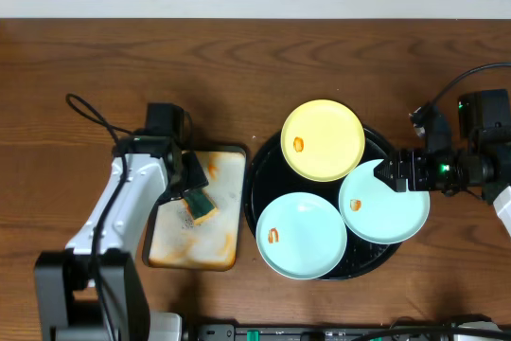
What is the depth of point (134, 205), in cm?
51.2
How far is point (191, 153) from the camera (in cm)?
79.4
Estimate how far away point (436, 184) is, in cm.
64.1
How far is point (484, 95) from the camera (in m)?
0.548
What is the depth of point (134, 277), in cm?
45.4
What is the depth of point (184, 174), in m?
0.734
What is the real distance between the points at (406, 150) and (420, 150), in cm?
2.2
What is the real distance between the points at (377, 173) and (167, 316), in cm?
40.2
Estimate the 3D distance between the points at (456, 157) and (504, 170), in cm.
12.7
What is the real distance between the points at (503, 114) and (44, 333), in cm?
58.4
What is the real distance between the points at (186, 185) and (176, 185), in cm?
4.5
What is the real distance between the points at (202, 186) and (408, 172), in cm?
37.1
